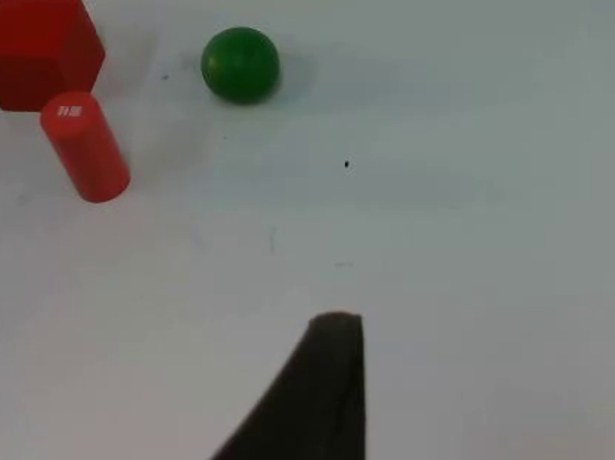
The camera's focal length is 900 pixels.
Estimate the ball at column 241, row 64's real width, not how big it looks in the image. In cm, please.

4.3

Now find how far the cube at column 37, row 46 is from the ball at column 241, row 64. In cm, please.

10.8

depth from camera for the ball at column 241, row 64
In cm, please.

49.7

